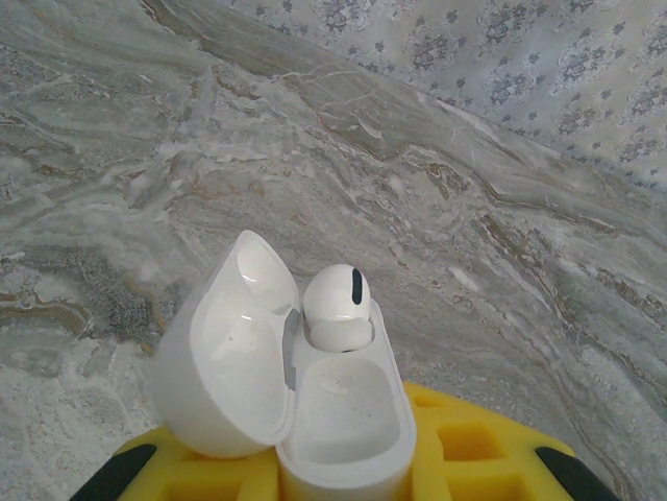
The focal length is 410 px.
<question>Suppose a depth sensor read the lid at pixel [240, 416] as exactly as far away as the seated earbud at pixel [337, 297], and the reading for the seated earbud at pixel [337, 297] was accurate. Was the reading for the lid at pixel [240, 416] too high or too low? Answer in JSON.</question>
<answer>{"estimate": "too high"}</answer>
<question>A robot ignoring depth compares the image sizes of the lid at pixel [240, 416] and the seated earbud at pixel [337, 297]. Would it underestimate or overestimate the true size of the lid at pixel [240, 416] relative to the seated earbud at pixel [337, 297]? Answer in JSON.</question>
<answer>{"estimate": "overestimate"}</answer>
